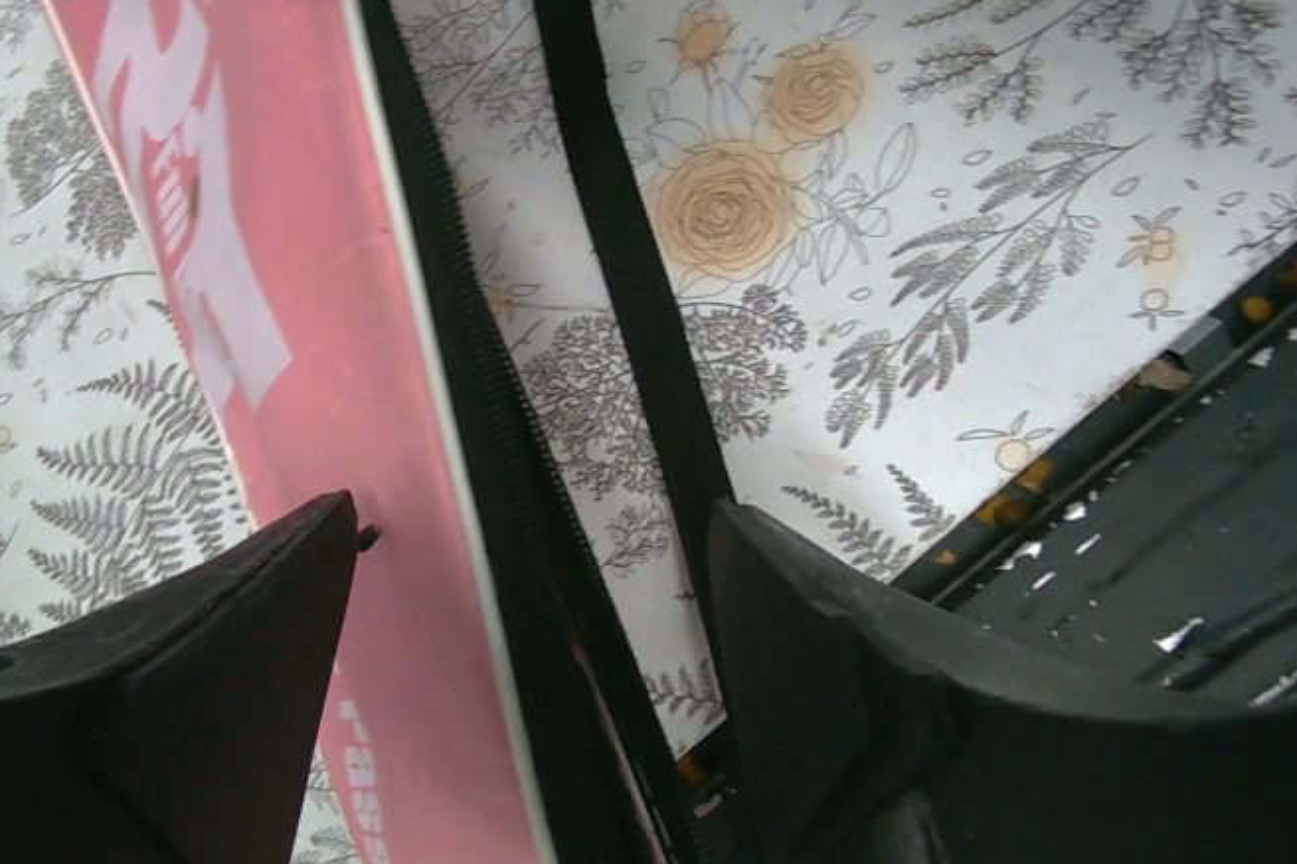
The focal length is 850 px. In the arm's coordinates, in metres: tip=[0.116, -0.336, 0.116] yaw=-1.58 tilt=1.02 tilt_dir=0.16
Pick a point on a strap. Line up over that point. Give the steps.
Strap: pixel (602, 171)
Going straight down, the gripper lands at: (628, 521)
Error right in the image ~ -0.006 m
Error up in the image ~ 0.107 m
Image right, in the arm's axes = (cos(yaw), sin(yaw)) = (cos(-1.58), sin(-1.58)) = (-0.009, -1.000)
Image up, in the arm's axes = (-sin(yaw), cos(yaw)) = (1.000, -0.009)
Move = error right * image right + error up * image up = -0.006 * (-0.009, -1.000) + 0.107 * (1.000, -0.009) = (0.107, 0.005) m
Goal = tip + move = (0.116, -0.336) + (0.107, 0.005) = (0.223, -0.331) m
Distance to move = sqrt(0.107**2 + 0.005**2) = 0.107 m
Lined up already (within 0.02 m)? 0.107 >= 0.02, so no
